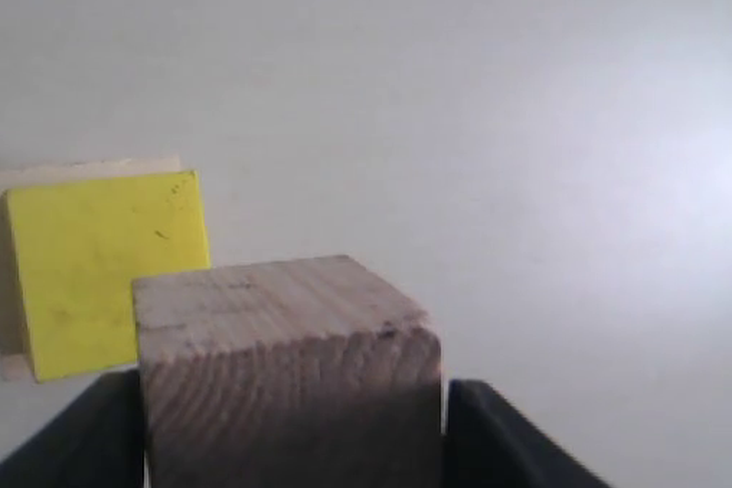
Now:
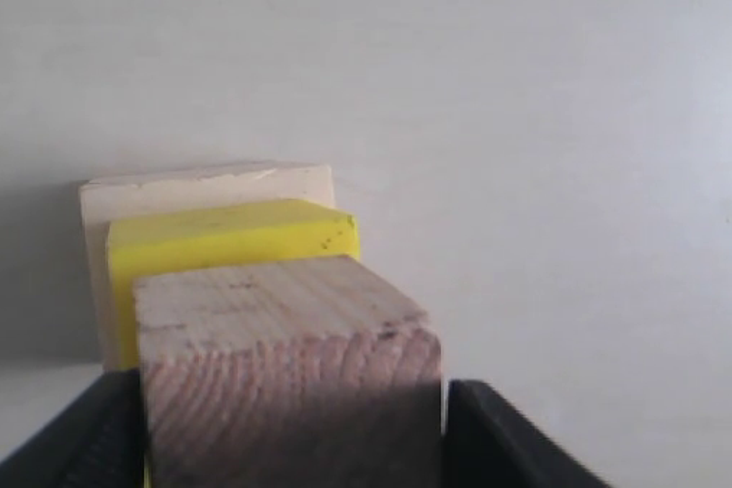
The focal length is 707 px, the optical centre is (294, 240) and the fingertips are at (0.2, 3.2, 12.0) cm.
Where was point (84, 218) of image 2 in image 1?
out of view
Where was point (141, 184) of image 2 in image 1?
[23, 170]
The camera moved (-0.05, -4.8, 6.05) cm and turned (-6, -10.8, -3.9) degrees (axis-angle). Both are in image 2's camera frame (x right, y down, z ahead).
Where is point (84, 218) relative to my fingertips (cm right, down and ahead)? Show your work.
In image 1: out of view, so can't triangulate
Depth by eye ≈ 21.4 cm
Right of the camera = (x - centre x) · depth / focal length = (84 - 294) · 21.4 / 707 = -6.4 cm
Down from the camera = (y - centre y) · depth / focal length = (218 - 240) · 21.4 / 707 = -0.7 cm
Offset = (right, down, depth) - fingertips = (-6.4, -0.7, 21.4) - (0.2, 3.2, 12.0) = (-6.6, -3.9, 9.4) cm
Between the fingers? no
